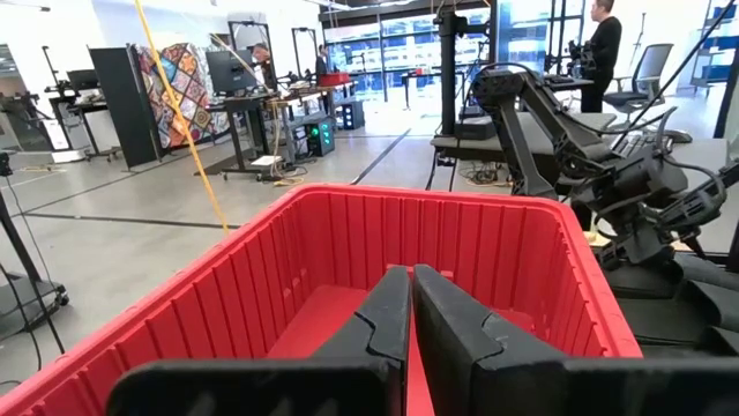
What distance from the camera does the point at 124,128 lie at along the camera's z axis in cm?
474.9

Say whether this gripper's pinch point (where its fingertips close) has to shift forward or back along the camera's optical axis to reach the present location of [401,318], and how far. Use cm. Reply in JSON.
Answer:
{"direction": "back", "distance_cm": 3.6}

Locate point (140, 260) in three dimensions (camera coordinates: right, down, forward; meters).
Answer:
(-1.637, 0.344, 2.618)

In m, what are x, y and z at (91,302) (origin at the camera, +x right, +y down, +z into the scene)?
(-1.654, 0.533, 2.181)

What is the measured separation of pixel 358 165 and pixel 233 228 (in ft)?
5.93

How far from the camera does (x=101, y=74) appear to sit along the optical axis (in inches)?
175.87

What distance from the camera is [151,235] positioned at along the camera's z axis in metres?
3.00

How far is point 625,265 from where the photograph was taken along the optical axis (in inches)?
25.69

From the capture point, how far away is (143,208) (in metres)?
3.58

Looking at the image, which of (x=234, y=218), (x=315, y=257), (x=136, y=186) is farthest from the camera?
(x=136, y=186)

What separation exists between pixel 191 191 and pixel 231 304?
392.6cm

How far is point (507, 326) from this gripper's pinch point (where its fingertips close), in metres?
0.04

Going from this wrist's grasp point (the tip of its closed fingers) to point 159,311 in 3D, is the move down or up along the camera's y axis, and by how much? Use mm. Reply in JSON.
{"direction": "down", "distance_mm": 77}

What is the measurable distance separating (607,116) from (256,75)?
3.75m

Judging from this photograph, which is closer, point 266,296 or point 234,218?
point 266,296

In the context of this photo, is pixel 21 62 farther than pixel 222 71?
Yes

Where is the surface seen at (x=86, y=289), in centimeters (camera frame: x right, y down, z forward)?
(-179.8, 48.8, 232.2)

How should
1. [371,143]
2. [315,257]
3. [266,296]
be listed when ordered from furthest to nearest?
[371,143] > [315,257] > [266,296]

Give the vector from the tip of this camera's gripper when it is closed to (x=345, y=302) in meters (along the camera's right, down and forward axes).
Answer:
(-0.056, 0.139, 0.543)

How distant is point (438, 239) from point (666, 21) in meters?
5.71

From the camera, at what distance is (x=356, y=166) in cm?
434.9

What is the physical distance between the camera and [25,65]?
15.688 ft

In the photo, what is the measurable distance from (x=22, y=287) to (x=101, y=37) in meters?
4.08

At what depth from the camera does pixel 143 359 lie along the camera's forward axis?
1.128 ft

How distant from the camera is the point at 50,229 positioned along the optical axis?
3272 millimetres

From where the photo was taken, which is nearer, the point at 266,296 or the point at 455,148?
the point at 266,296

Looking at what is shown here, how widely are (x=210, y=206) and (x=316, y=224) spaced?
10.498 ft
